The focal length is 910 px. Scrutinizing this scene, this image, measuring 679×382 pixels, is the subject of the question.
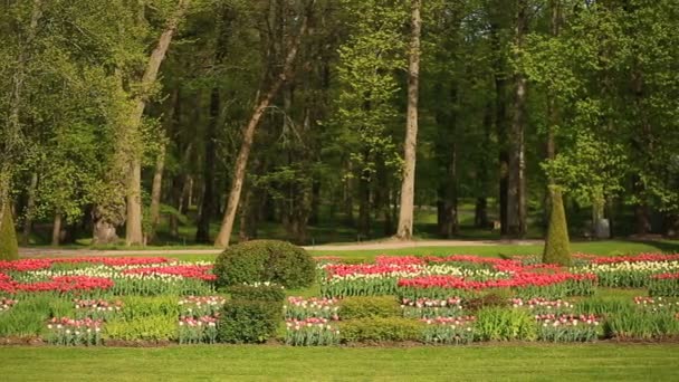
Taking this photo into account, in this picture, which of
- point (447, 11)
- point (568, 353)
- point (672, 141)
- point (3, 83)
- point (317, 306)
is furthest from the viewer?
point (447, 11)

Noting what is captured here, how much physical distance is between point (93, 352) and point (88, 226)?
37225 millimetres

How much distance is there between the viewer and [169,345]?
491 inches

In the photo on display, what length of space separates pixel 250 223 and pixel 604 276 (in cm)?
2605

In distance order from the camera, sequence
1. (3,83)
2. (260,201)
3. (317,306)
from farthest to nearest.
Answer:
(260,201)
(3,83)
(317,306)

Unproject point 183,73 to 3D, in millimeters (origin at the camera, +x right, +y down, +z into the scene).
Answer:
(-6539, -4945, 38125)

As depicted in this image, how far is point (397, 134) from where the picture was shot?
41.4 metres

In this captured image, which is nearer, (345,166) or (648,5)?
(648,5)

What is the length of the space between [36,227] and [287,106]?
1595 cm

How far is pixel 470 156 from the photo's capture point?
4503cm

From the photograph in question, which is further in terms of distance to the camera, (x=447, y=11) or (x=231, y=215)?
(x=447, y=11)

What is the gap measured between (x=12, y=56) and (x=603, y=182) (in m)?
19.7

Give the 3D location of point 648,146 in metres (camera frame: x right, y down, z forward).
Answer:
(10.84, -1.55, 31.88)

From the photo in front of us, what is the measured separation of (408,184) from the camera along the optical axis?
31.9m

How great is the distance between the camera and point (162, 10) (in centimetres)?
3191

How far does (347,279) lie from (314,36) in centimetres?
2312

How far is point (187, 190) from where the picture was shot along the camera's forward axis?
61469 mm

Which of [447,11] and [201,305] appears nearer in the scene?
[201,305]

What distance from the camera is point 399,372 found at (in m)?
10.4

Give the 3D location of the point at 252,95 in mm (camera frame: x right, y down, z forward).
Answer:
(-3808, -4201, 39969)

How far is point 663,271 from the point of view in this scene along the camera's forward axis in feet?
65.7

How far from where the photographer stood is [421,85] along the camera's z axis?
138 ft

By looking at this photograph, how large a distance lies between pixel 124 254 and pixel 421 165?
19.8 meters
